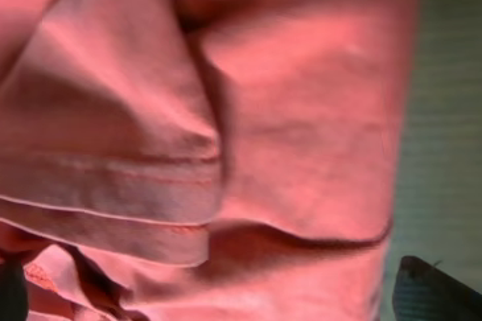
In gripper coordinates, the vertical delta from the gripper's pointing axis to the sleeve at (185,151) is 10mm up.
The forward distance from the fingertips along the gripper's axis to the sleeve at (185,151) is 52mm.
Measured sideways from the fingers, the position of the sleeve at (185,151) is 7mm to the left.
